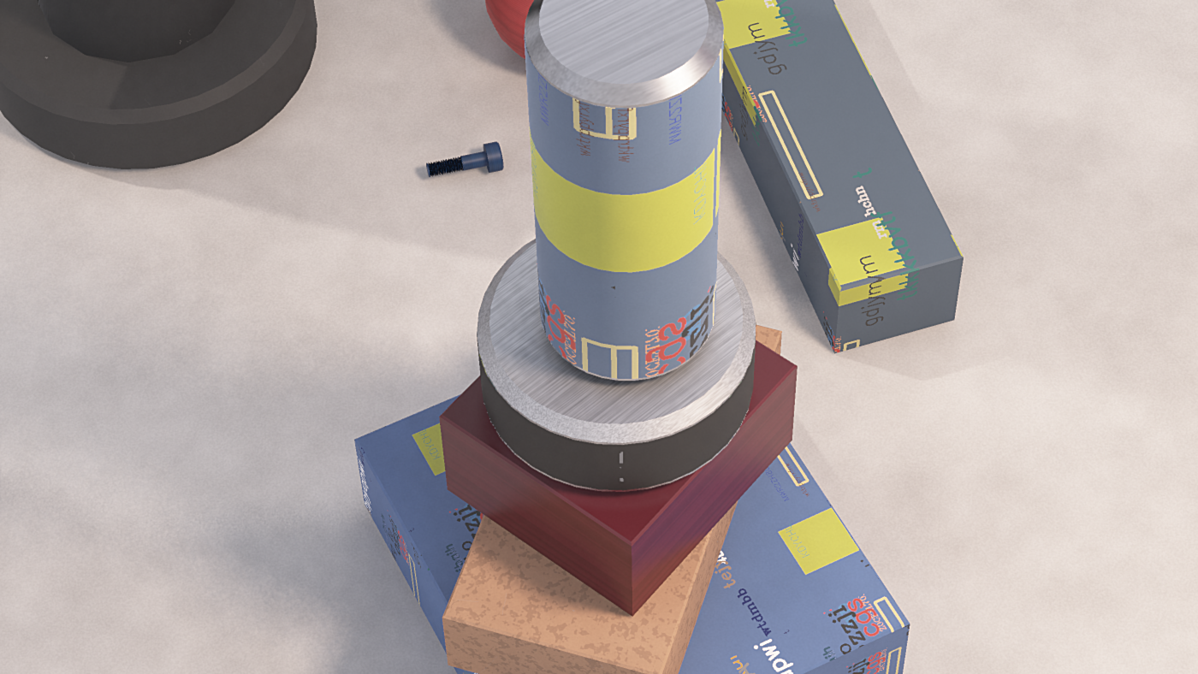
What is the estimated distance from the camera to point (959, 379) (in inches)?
40.38

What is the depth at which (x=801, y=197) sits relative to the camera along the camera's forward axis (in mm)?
1025

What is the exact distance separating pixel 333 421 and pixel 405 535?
8.9 cm

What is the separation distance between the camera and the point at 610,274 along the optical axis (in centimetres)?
79.2

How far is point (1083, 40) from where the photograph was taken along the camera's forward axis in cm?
112.0

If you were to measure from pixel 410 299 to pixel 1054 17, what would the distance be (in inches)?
11.35

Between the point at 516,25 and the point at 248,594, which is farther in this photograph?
the point at 516,25

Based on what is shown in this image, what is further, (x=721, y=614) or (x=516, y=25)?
(x=516, y=25)

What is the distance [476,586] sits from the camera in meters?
0.89

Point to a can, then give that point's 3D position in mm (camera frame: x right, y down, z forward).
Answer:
(625, 179), at (7, -42, 757)

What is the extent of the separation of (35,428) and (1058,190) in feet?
1.30

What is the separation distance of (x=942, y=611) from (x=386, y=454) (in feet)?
0.65

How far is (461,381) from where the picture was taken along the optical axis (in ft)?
3.38

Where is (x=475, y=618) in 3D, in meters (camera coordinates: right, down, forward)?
(-0.039, 0.089, 0.884)

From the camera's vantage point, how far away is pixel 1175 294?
41.19 inches

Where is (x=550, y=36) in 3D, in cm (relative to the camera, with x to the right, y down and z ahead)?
(-1.3, -7.9, 74.1)

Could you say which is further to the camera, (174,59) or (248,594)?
(174,59)

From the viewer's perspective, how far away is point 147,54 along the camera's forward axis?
1.07 m
